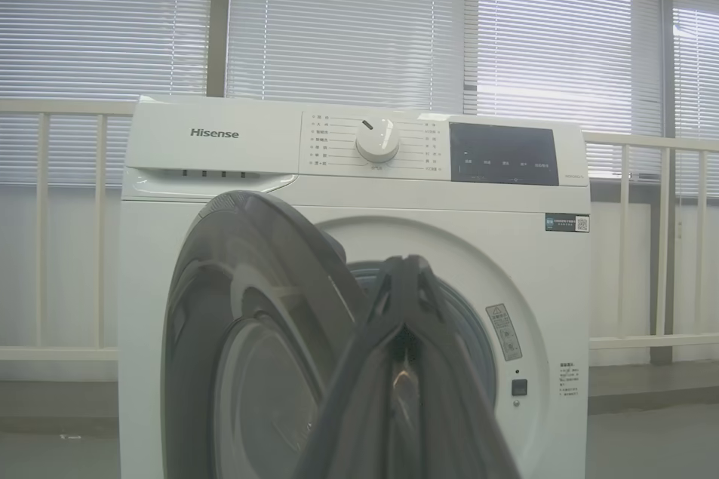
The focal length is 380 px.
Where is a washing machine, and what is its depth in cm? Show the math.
Position in the image: (457, 189)
Edge pixels: (119, 287), (588, 295)
Size in pixels = √((588 - 119)² + (295 - 287)²) = 469 px
Real size ≈ 54.9 cm
Depth = focal length × real size / size in pixels = 380 × 54.9 / 469 = 44.5 cm
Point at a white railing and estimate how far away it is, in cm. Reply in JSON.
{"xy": [44, 108], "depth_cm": 101.6}
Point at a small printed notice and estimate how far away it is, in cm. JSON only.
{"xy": [568, 370], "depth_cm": 47.6}
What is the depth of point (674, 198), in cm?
128.9
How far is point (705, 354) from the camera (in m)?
1.38
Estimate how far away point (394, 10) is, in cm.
122.5
